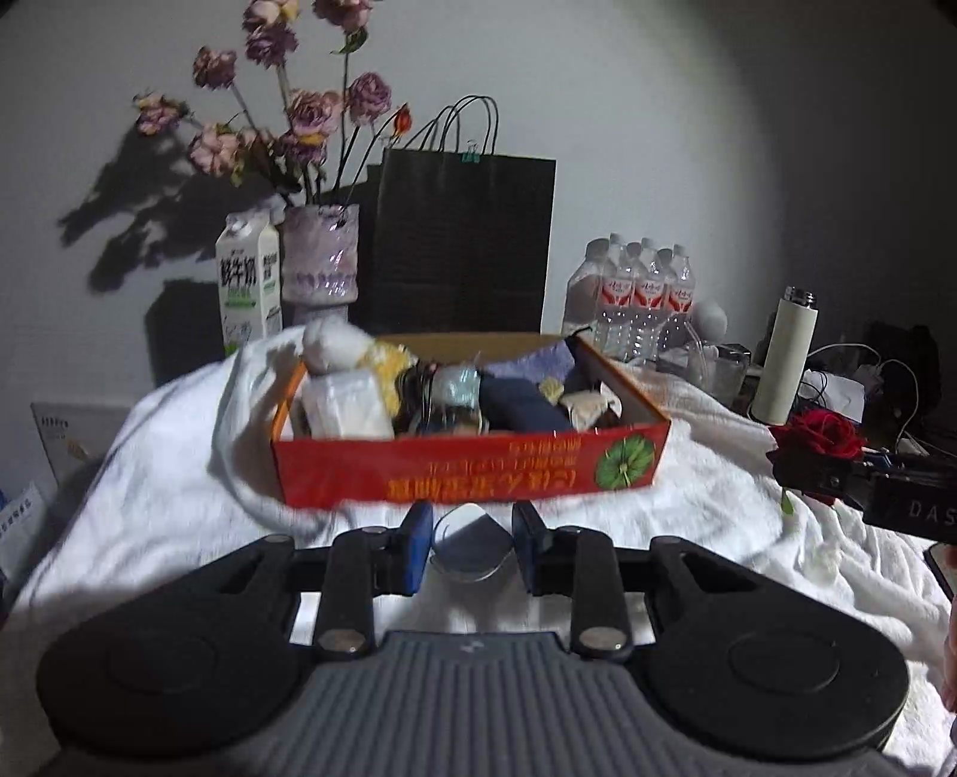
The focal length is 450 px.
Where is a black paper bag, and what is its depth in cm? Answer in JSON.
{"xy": [456, 257], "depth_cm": 60.5}
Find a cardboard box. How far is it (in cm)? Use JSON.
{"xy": [490, 468], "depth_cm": 33.3}
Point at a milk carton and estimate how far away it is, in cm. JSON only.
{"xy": [247, 247], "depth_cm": 51.1}
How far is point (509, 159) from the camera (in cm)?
55.6
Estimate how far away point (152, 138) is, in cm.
54.9
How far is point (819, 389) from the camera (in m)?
0.57
